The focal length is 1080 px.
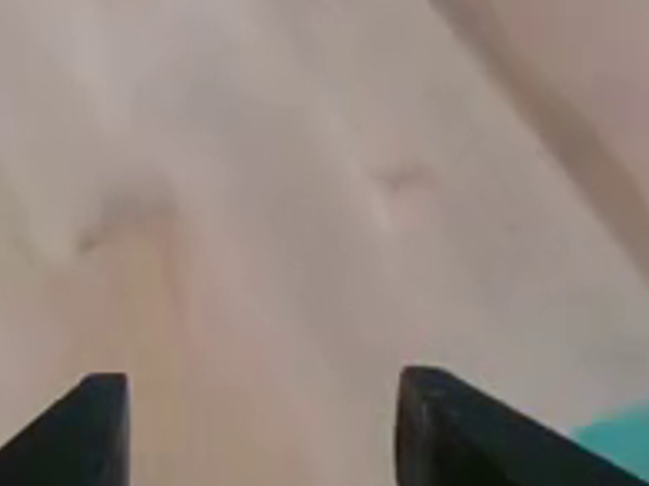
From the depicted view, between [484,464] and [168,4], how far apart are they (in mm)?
263

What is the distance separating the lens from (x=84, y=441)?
8.5cm

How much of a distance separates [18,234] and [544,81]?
0.508 ft

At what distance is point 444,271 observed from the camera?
277 millimetres

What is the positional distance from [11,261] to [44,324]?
0.080 ft

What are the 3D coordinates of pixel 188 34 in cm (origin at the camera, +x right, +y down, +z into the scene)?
(-4.2, -6.2, 32.1)

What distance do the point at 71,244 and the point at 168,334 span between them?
1.70 inches

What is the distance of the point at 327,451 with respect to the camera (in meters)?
0.271

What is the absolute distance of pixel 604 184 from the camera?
273mm

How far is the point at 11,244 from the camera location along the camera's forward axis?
0.316 meters

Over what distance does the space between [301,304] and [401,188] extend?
0.040 metres

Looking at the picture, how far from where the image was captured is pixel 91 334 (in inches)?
11.78

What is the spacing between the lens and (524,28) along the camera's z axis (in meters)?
0.291

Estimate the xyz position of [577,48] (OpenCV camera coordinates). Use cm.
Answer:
(6.3, -4.9, 28.5)

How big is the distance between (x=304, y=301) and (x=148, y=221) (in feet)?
0.175

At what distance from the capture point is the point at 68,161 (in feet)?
1.049

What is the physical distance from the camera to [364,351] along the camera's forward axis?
0.277m

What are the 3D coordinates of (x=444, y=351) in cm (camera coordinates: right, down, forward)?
(2.8, 2.6, 27.1)
